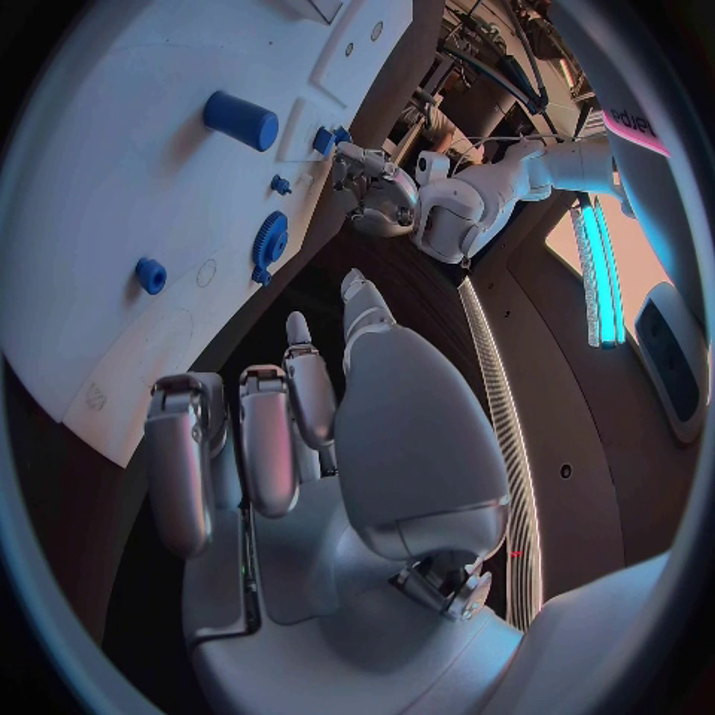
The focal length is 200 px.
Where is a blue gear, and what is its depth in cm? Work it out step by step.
Location: (270, 243)
Edges: (253, 279), (283, 213)
Apparent span = √((283 - 253)² + (279 - 213)²) = 72 px
Physical span ≈ 7.6 cm
Distance from the camera = focal length × physical span / apparent span = 200 × 7.6 / 72 = 21.1 cm
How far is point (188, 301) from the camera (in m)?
0.133
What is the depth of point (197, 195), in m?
0.089
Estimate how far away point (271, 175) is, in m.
0.154
